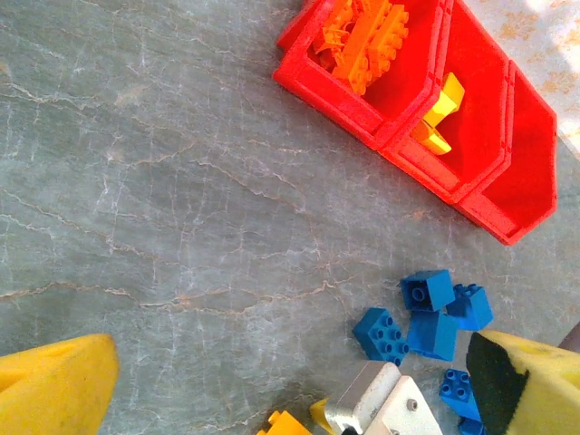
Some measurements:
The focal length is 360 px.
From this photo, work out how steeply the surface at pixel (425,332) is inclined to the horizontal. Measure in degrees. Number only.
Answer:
89
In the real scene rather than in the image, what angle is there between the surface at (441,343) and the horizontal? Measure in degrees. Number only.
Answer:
3
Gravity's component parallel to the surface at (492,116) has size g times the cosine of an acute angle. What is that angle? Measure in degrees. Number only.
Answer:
4
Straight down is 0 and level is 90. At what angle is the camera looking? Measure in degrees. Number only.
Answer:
35
